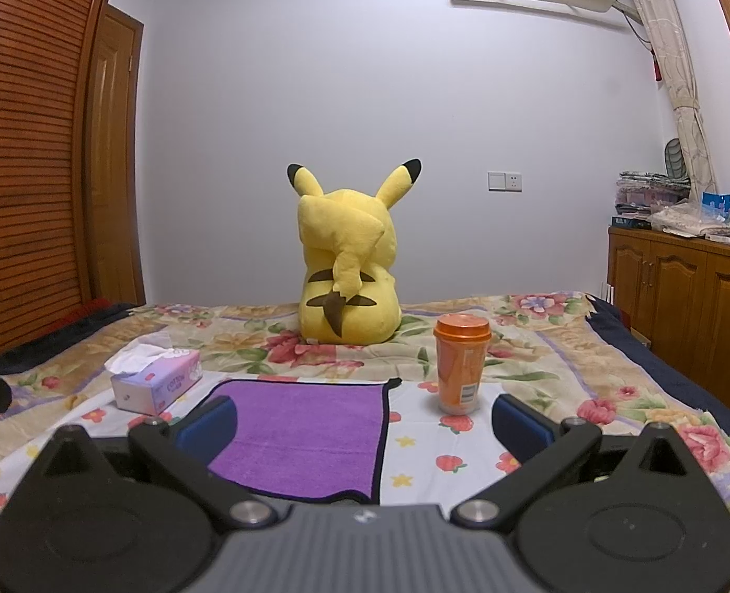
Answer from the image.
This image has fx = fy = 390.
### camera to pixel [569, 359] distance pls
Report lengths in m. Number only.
0.71

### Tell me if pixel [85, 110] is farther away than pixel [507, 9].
No.

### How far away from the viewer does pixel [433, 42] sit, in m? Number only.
1.57

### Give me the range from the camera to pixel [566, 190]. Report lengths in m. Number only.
1.66

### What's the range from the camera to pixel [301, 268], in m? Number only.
1.87

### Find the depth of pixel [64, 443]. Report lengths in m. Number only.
0.06

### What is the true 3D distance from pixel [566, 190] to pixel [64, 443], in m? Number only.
1.99

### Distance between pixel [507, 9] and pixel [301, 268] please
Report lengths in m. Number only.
1.74

